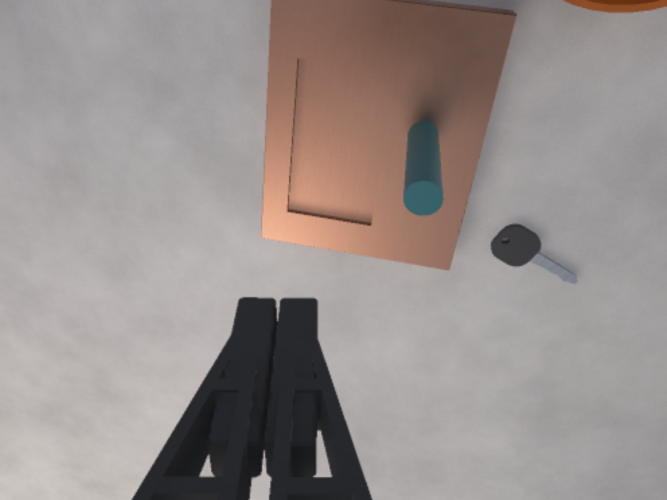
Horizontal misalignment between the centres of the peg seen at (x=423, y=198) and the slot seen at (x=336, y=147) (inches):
1.7 inches
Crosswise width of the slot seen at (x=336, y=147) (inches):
1.8 inches
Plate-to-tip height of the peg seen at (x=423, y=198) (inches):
2.6 inches
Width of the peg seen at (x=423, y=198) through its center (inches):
0.6 inches
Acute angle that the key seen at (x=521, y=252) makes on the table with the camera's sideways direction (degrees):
30 degrees
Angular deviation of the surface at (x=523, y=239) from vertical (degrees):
89 degrees
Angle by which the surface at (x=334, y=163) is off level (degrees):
0 degrees
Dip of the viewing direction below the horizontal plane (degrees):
55 degrees
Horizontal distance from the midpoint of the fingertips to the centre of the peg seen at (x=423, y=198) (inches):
1.4 inches
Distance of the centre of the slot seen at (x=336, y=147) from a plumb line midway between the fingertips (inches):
0.8 inches
